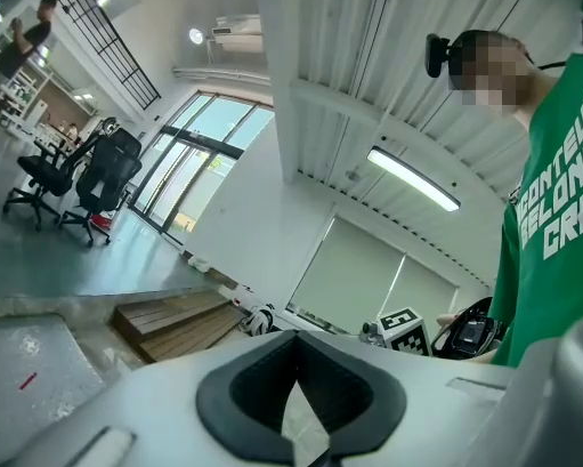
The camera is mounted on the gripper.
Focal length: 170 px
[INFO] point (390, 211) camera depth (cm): 288
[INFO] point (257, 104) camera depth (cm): 428
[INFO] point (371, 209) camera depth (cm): 320
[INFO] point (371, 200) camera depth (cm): 294
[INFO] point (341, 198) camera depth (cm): 328
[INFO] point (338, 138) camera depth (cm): 207
